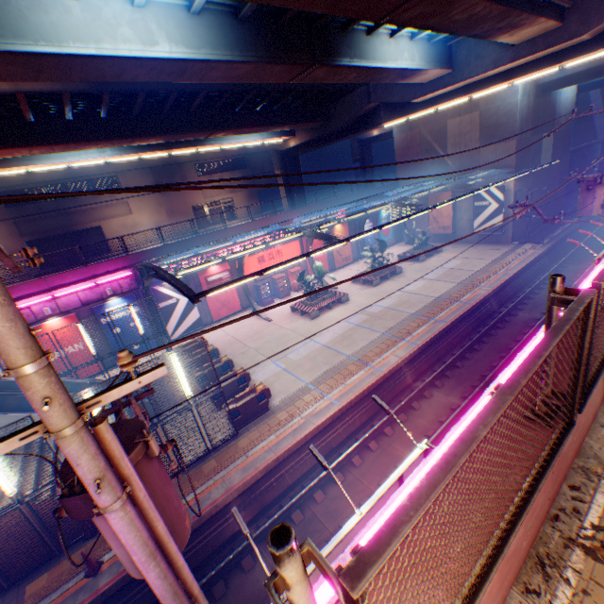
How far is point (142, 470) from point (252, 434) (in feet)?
34.0

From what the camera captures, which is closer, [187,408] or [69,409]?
[69,409]

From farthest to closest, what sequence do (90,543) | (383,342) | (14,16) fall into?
1. (383,342)
2. (90,543)
3. (14,16)

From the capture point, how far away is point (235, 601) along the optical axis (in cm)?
867

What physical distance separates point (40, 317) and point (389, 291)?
77.7 feet

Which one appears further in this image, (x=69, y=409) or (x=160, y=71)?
(x=160, y=71)

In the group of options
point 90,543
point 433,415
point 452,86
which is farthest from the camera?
point 452,86

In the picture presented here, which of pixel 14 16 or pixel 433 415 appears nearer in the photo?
pixel 14 16

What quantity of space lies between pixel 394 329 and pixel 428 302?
4404 millimetres

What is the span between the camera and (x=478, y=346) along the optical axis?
56.4 ft

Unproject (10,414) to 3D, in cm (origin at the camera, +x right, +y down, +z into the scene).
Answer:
(-1115, 432, 1157)

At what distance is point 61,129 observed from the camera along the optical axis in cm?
1683

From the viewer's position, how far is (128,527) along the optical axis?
2582 millimetres

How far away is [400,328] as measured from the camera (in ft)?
60.7

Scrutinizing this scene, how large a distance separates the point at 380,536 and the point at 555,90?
39284 mm

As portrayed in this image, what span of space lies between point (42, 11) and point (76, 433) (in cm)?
1159

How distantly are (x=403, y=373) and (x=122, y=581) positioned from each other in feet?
43.6

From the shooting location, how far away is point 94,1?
336 inches

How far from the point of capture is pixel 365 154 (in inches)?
1740

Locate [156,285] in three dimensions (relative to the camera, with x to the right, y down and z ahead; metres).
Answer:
(-10.52, -1.19, 21.78)

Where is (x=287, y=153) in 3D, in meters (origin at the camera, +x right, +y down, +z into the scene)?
(-1.75, -17.75, 36.06)

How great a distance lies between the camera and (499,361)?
15.8m

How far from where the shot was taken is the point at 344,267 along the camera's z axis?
108 ft
